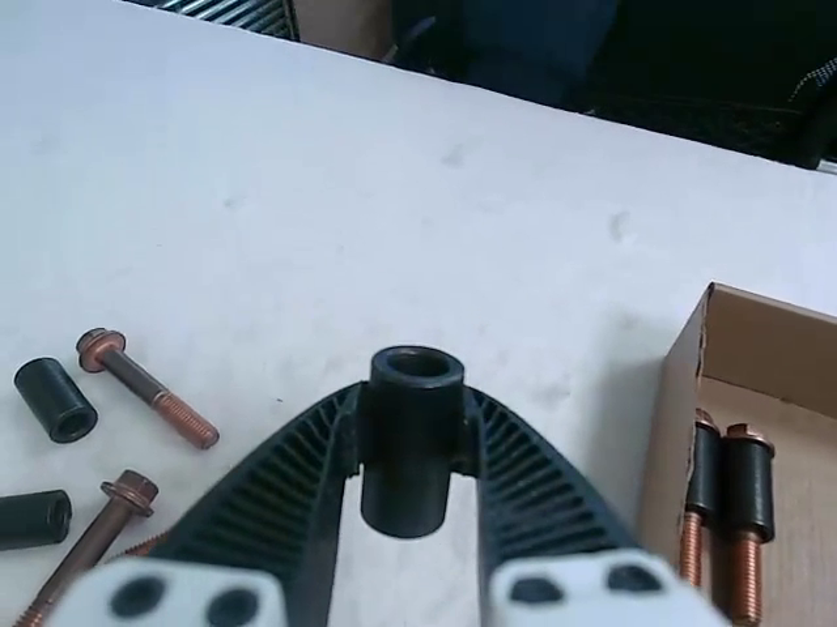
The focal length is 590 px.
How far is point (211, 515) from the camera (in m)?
0.090
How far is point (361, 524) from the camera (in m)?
0.223
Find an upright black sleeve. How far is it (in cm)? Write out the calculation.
Pixel: (412, 446)
Opposite edges: (418, 346), (418, 537)
Apparent span = 537 − 346 = 191 px
Actual span ≈ 4.1 cm
Depth = focal length × actual span / apparent span = 590 × 4.1 / 191 = 12.7 cm
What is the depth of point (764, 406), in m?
0.270
